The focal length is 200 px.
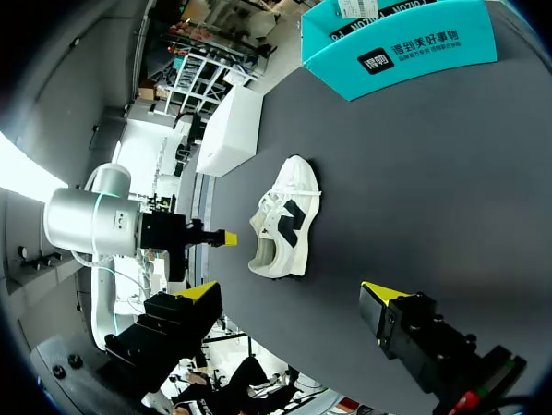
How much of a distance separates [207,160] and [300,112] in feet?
1.469

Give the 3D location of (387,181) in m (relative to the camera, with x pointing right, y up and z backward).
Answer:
(0.197, 0.048, -0.303)

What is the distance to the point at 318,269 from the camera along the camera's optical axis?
0.403 m

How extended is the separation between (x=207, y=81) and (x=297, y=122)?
4.278 meters

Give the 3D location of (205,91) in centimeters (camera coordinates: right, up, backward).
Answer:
(-157.3, 250.0, -347.5)

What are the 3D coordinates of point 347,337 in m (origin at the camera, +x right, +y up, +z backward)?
(0.140, -0.263, -0.308)

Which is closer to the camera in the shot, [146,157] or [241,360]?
[241,360]

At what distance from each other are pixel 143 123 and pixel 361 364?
18.689 feet

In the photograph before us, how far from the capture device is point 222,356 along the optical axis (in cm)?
274.2

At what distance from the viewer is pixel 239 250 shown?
28.36 inches

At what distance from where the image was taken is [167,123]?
4.196 metres

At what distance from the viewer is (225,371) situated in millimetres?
2654

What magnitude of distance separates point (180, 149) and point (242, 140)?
3267mm

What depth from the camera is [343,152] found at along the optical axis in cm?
39.1

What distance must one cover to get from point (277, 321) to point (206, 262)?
0.711 metres

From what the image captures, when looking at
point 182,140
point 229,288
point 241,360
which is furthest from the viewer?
point 182,140

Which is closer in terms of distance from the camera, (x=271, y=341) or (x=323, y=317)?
(x=323, y=317)

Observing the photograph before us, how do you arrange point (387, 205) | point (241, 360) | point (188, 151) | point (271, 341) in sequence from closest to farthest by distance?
point (387, 205), point (271, 341), point (241, 360), point (188, 151)

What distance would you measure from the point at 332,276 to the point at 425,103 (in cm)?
39.7

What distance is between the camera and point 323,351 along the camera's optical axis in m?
0.344

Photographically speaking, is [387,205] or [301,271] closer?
[387,205]

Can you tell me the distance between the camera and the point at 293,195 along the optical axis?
415 millimetres

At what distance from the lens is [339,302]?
0.345 metres
